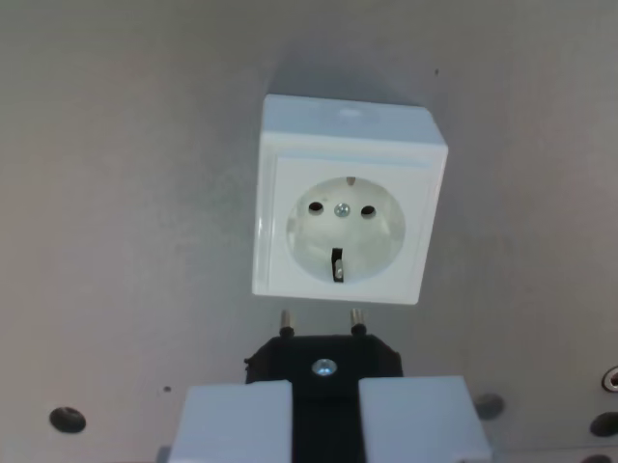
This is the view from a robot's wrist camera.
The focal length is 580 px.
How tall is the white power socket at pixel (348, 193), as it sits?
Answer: 5.2 cm
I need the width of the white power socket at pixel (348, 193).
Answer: 5.8 cm
